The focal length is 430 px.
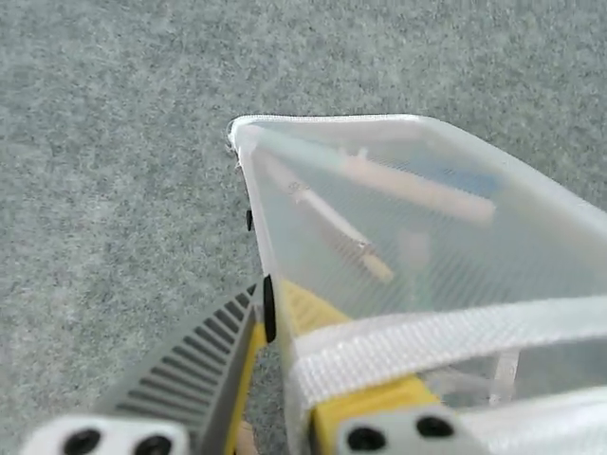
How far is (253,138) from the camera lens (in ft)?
0.80

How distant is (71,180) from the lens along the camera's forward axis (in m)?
0.24

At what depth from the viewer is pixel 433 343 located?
0.08 m

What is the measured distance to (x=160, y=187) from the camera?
0.25m

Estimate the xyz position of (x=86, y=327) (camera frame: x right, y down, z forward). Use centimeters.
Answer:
(-12.2, 5.6, 24.5)

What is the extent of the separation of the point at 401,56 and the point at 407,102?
0.03m

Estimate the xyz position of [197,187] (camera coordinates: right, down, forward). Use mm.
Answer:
(-62, -25, 257)

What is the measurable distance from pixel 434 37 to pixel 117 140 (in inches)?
8.41

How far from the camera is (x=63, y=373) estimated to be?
0.24 m

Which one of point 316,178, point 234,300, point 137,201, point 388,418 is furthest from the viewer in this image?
point 137,201

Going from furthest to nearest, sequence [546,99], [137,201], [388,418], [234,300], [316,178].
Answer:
[546,99]
[137,201]
[316,178]
[234,300]
[388,418]

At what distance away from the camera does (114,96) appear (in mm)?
247

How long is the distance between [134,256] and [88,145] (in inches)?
2.67

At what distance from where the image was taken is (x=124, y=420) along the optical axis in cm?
6.5

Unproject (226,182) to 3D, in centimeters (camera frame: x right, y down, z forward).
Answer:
(-4.6, -2.8, 26.0)

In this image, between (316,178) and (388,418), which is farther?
(316,178)

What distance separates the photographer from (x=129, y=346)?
24.9 centimetres

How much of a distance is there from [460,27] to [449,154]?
4.27 inches

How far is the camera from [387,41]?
28.1cm

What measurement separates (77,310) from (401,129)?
0.22 m

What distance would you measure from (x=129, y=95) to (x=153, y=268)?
0.333 feet

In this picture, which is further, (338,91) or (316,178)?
(338,91)

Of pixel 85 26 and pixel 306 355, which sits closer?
pixel 306 355
